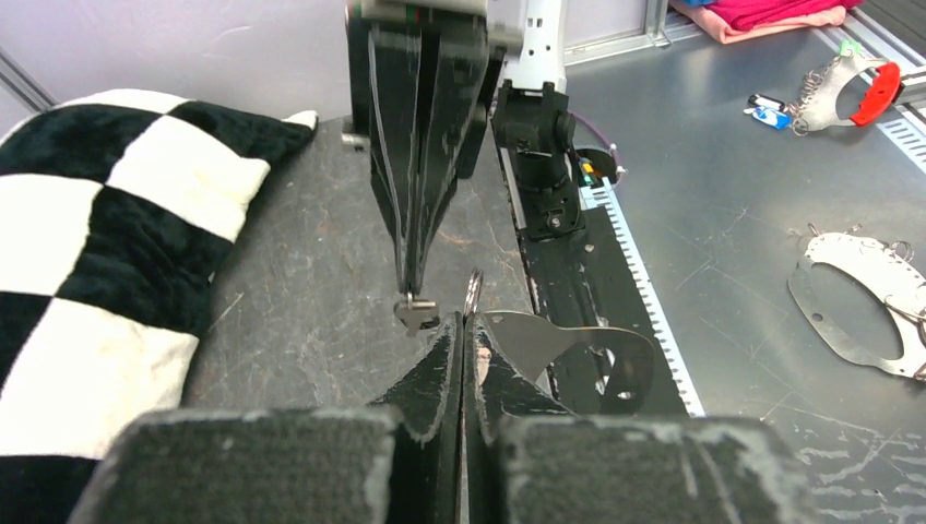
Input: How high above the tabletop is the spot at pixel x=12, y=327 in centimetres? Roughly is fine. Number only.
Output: 16
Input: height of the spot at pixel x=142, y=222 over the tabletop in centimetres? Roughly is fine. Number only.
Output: 14
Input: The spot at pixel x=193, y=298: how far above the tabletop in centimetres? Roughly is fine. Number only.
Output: 6
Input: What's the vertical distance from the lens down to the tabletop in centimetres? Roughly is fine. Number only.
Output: 46
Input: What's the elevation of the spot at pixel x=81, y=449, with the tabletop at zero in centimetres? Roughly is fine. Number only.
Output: 11
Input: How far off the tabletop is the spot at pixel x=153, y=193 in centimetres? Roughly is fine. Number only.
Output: 14
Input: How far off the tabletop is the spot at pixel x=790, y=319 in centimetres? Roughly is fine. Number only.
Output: 0
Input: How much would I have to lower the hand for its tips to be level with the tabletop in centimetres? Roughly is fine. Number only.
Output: 33
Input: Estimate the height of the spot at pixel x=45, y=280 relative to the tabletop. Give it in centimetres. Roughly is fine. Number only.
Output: 16
